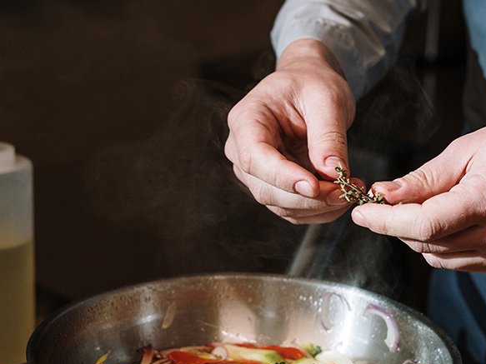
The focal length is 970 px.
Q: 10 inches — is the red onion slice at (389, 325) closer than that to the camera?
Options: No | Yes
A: No
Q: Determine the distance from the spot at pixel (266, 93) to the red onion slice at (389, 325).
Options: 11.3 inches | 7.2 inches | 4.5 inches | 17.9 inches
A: 7.2 inches
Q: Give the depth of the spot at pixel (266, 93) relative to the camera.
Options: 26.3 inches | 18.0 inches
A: 26.3 inches
